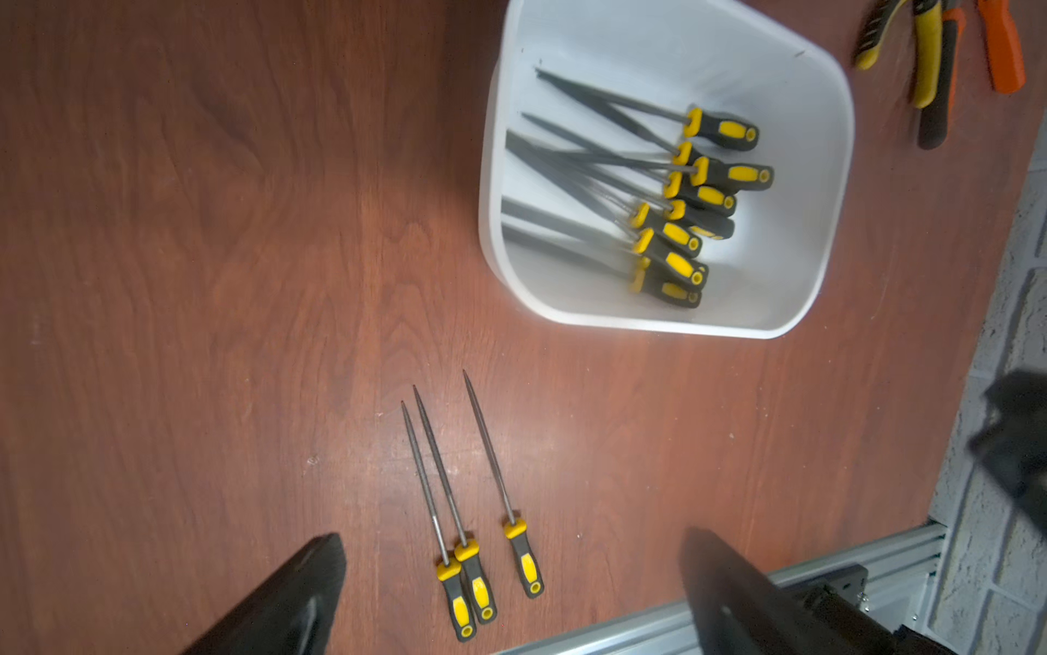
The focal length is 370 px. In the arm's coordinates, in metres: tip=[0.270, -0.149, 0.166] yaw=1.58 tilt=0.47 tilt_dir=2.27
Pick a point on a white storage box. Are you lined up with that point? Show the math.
White storage box: pixel (678, 53)
Going straight down, the gripper lands at: (427, 378)
Gap right in the picture ≈ 0.155 m
Gap up in the picture ≈ 0.188 m
Picture right, in the arm's axes = (cos(yaw), sin(yaw)) = (cos(1.58), sin(1.58)) = (-0.009, 1.000)
Picture up, in the arm's axes = (-sin(yaw), cos(yaw)) = (-1.000, -0.009)
Move = gap right * picture right + gap up * picture up = 0.155 * (-0.009, 1.000) + 0.188 * (-1.000, -0.009) = (-0.189, 0.153) m
Goal = tip + move = (0.270, -0.149) + (-0.189, 0.153) = (0.081, 0.004) m
Distance to move = sqrt((-0.189)^2 + 0.153^2) = 0.243 m
Lined up (within 0.02 m)? 0.243 >= 0.02, so no
